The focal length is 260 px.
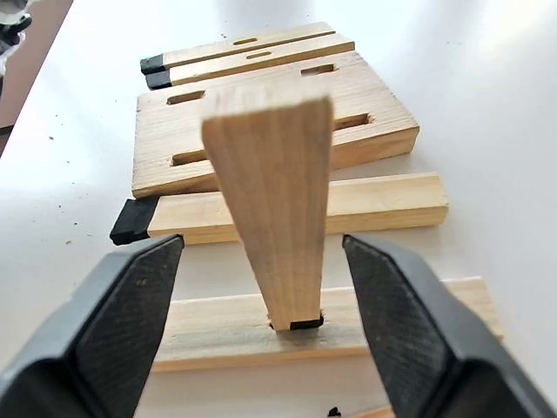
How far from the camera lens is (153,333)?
78mm

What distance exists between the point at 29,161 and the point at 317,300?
0.31 meters

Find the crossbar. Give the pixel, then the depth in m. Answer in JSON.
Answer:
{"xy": [270, 165], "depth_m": 0.055}

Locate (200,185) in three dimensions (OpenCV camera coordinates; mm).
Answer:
(-53, -30, 202)

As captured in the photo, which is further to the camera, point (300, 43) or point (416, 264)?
point (300, 43)

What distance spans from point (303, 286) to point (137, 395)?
0.193ft

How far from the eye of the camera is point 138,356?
70 mm

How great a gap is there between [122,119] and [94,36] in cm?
25.3

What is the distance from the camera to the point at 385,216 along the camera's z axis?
0.566 feet

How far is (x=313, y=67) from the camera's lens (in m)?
0.26

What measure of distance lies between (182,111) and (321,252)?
0.22m

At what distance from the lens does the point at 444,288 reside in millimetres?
61

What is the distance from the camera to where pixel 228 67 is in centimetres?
28.3

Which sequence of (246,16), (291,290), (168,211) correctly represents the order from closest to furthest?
(291,290)
(168,211)
(246,16)

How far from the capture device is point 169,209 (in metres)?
0.19

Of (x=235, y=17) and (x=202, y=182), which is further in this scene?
(x=235, y=17)

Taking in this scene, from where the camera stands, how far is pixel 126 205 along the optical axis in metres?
0.20

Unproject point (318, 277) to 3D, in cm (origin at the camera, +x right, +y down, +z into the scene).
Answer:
(1.7, 1.9, 9.4)
